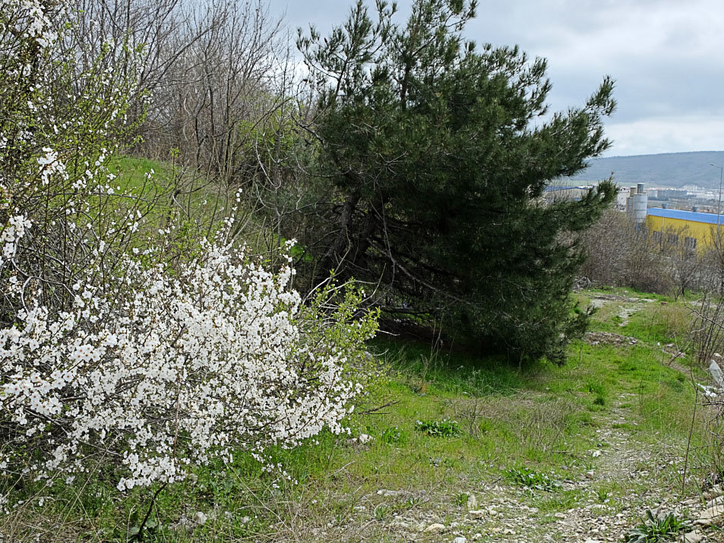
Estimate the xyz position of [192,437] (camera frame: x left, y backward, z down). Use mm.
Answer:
(964, -3558, 948)

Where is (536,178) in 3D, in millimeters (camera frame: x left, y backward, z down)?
(-2340, -8253, -1251)

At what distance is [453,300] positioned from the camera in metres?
9.14

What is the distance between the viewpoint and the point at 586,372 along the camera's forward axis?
398 inches

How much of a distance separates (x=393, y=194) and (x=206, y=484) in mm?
5557

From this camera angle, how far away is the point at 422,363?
349 inches

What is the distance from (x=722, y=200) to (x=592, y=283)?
6.73 meters

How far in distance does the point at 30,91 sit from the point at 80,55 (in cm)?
899

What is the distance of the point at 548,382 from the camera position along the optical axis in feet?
30.8

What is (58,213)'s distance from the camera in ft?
12.2

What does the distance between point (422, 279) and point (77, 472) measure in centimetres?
649

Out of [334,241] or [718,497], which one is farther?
[334,241]

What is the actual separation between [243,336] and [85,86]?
2338mm

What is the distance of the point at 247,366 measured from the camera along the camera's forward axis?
3794 mm

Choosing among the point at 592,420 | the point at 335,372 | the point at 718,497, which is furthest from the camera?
the point at 592,420

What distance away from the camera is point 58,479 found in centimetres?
367

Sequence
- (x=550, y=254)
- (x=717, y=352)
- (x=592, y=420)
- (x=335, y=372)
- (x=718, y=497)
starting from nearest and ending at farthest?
(x=718, y=497) < (x=335, y=372) < (x=592, y=420) < (x=550, y=254) < (x=717, y=352)

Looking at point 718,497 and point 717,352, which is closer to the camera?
point 718,497

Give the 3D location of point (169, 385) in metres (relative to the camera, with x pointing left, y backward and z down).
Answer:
(1.13, -3.68, 0.67)

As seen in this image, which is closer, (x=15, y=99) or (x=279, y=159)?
(x=15, y=99)

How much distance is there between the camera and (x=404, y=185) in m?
8.43

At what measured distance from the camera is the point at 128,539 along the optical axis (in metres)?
3.21

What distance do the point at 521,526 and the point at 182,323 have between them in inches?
97.2
